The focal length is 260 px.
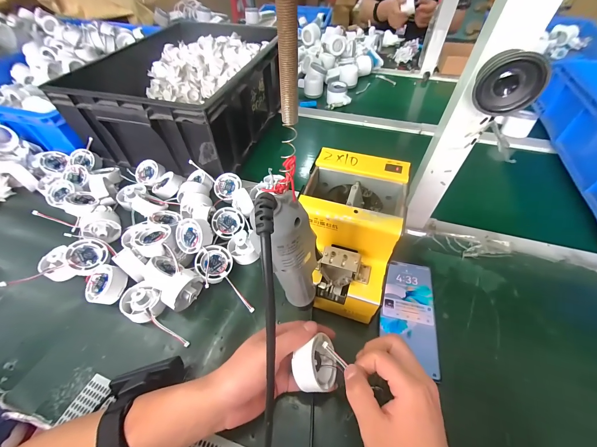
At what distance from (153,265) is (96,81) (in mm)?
462

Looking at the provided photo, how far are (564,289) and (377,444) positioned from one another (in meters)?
0.383

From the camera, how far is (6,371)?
1.064ft

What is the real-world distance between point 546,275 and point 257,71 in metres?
0.656

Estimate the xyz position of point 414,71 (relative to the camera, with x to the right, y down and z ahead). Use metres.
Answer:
(0.393, -0.518, 0.868)

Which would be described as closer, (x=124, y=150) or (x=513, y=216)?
(x=124, y=150)

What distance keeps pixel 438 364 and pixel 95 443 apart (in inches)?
14.27

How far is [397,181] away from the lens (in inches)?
12.80

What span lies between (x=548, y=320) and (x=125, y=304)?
23.43 inches

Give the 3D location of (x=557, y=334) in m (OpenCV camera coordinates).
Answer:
(0.350, 0.150, 0.345)

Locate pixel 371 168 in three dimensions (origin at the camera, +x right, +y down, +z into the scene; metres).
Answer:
(0.096, -0.072, 0.336)

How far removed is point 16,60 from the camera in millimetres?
691

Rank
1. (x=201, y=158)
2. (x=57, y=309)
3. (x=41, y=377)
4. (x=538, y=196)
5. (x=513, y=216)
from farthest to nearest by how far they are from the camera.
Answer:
(x=513, y=216) > (x=538, y=196) > (x=201, y=158) > (x=57, y=309) > (x=41, y=377)

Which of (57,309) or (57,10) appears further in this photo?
(57,10)

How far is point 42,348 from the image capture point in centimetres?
34.8

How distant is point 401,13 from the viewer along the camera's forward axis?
1.012 meters

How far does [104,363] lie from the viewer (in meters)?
0.334

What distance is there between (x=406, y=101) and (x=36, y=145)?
3.707ft

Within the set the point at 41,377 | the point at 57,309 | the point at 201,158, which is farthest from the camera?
the point at 201,158

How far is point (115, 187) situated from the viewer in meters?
0.514

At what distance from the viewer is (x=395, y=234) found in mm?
278

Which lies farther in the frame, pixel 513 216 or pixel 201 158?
pixel 513 216

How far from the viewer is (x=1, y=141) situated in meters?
0.561
